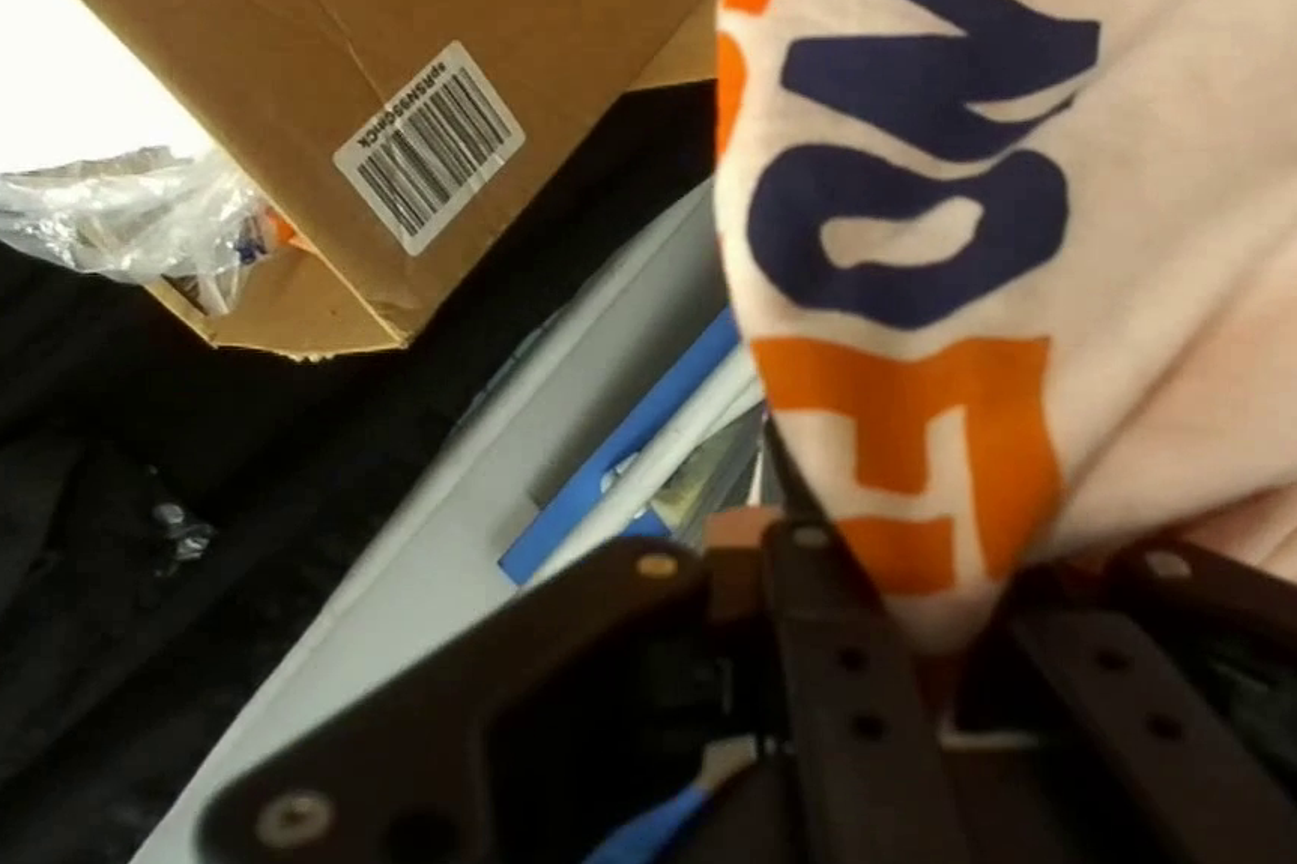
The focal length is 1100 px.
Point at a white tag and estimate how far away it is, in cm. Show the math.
Location: (439, 141)
Edges: (390, 103), (475, 191)
Size in the image = sqrt((475 - 390)^2 + (191 - 103)^2) = 122 px
True size ≈ 4.9 cm
Depth = focal length * true size / size in the image = 1100 * 4.9 / 122 = 44.2 cm
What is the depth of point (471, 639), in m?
0.107
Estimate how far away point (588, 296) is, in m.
1.141
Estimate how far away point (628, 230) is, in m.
1.012
